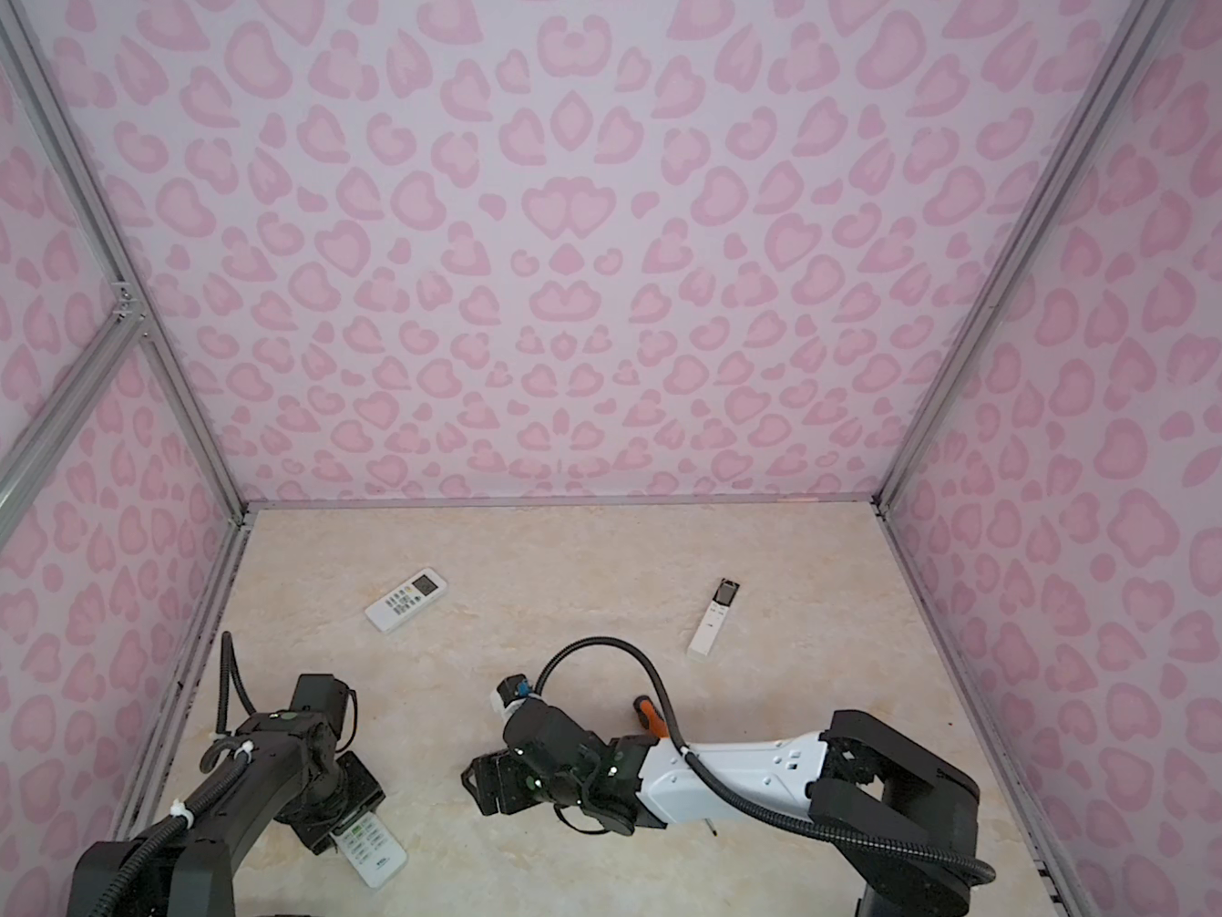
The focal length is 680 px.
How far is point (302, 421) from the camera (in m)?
1.121
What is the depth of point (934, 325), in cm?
101.6
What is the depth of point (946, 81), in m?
0.786
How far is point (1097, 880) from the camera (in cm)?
84.4
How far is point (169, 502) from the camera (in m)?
1.071
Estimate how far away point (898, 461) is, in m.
1.204
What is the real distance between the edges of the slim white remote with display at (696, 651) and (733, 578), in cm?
14.5
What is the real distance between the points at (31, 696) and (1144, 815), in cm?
127.7
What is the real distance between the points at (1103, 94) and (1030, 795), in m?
0.865
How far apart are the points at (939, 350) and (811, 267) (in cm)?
27.0
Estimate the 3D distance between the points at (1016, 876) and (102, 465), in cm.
127.3
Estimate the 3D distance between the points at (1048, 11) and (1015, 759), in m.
0.919
